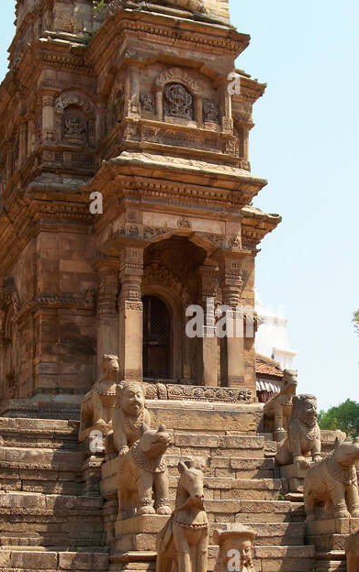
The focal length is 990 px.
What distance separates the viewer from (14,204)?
69.6 feet

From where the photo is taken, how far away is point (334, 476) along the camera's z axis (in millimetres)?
12203

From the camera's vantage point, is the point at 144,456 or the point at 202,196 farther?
the point at 202,196

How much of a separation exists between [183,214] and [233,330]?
246 cm

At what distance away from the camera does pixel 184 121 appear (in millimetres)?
19994

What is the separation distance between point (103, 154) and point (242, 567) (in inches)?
516

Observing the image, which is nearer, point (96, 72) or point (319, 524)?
point (319, 524)

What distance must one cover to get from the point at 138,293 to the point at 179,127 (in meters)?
3.50

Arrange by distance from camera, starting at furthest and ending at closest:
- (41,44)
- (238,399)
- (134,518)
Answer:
(41,44) → (238,399) → (134,518)

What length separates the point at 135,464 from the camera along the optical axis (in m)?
11.3

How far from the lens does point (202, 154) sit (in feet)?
64.7

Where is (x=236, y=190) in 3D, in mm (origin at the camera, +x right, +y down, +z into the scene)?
(1119, -1864, 19526)

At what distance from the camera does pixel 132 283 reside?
1859 centimetres

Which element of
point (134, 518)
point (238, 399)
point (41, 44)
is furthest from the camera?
point (41, 44)

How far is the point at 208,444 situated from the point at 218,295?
548cm

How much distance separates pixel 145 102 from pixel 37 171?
2691mm

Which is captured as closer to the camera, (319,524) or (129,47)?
(319,524)

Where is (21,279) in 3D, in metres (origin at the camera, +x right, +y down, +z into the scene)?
(-3.29, -0.13, 20.97)

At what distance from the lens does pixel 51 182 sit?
2012 centimetres

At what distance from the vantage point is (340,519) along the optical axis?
11.7m

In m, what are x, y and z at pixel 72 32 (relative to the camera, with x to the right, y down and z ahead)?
(-2.24, -5.35, 21.66)

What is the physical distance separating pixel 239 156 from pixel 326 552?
12141 mm

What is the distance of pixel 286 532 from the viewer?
40.4 feet
